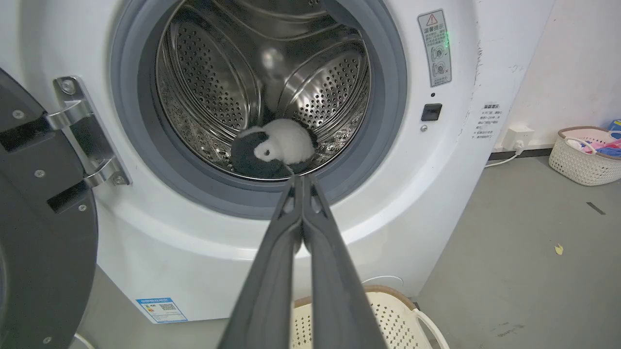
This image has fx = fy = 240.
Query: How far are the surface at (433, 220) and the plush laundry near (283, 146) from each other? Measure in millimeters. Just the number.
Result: 339
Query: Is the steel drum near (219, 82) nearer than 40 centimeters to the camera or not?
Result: No
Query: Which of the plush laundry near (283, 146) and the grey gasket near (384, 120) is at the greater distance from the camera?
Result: plush laundry
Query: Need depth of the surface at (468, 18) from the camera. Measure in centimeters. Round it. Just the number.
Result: 23
